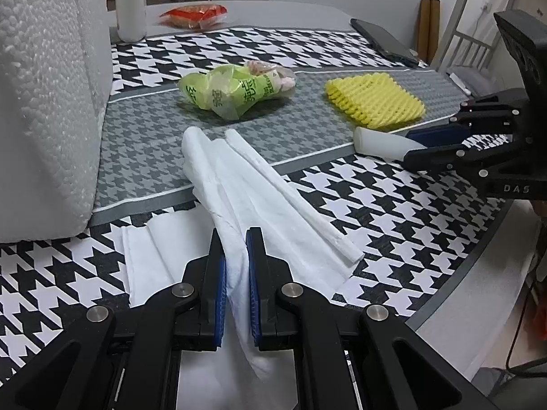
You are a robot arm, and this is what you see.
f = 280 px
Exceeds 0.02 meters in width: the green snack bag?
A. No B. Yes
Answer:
B
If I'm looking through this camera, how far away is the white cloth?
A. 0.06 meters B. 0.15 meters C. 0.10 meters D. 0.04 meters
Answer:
B
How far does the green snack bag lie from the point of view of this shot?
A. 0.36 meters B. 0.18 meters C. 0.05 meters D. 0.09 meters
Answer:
B
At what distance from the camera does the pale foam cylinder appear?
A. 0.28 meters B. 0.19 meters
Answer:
B
